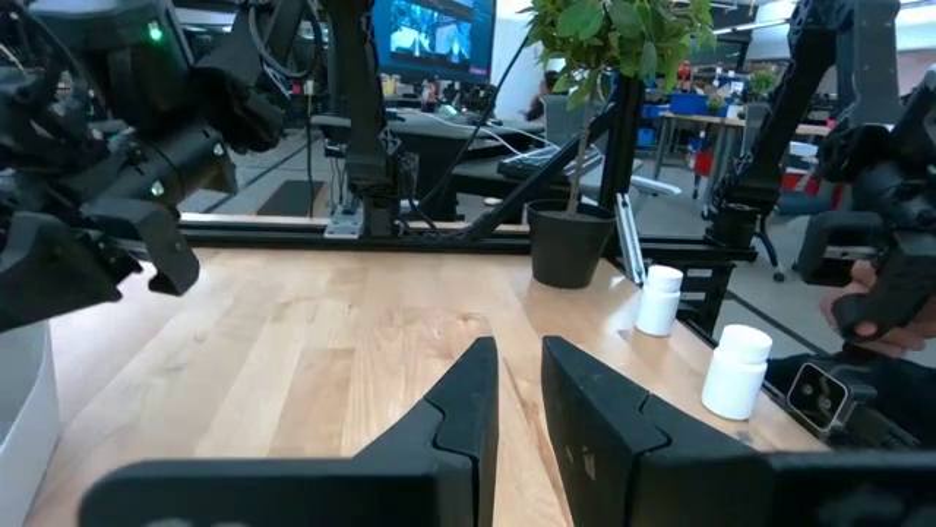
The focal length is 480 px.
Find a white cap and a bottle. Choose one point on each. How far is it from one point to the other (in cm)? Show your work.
White cap: pixel (746, 343), depth ≈ 37.7 cm
Bottle: pixel (736, 374), depth ≈ 38.3 cm
Difference in the image plane ≈ 2.6 cm
Depth difference = 38.3 - 37.7 = 0.6 cm
Distance = √(difference in the image plane² + depth difference²) = √(2.6² + 0.6²) = 2.7 cm
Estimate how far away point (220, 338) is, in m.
0.458
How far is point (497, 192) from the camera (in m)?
1.048
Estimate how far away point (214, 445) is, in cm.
32.7
